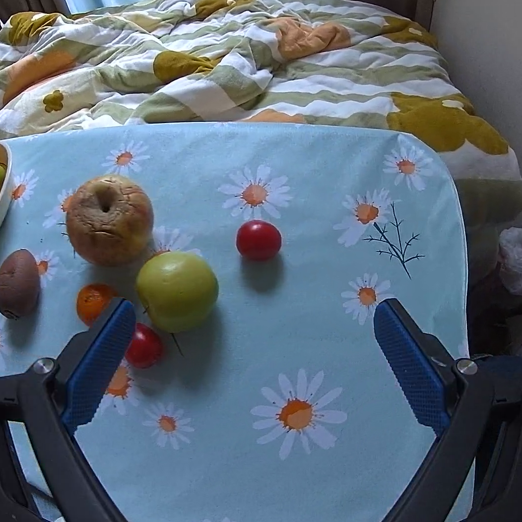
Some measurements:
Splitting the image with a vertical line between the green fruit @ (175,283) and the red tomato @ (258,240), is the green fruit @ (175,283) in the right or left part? Left.
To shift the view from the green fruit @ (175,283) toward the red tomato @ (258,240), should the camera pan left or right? Right.
